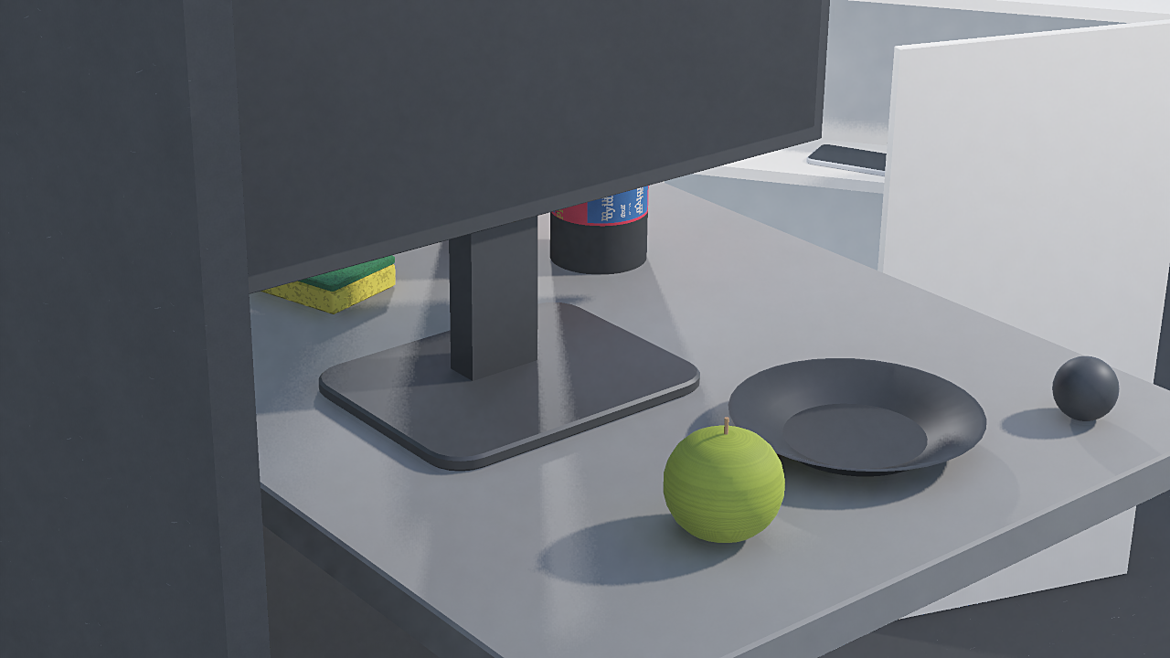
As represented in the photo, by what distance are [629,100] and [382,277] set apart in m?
0.269

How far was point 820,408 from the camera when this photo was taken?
1.348 meters

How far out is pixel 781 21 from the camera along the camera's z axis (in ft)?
4.686

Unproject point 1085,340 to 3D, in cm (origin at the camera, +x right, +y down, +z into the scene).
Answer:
(67.5, 1.5, 275.4)

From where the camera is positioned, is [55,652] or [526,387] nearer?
[55,652]

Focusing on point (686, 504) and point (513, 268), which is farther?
point (513, 268)

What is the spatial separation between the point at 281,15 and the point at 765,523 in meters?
0.401

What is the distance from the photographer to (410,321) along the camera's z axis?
58.27 inches

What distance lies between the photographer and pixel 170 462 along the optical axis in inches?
33.34

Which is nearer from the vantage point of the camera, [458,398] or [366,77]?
[366,77]

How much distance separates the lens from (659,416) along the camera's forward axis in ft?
4.406

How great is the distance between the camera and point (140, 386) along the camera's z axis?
2.794 feet

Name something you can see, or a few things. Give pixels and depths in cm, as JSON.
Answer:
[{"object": "ball", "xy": [1085, 388], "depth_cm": 131.9}, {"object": "plate", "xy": [858, 415], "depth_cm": 133.9}]

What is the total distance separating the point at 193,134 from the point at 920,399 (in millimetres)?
701

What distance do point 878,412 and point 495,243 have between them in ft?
0.902

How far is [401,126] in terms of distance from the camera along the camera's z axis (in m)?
1.246

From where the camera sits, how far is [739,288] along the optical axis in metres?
1.544

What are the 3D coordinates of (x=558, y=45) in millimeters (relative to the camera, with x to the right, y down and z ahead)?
(-17, -181, 1305)
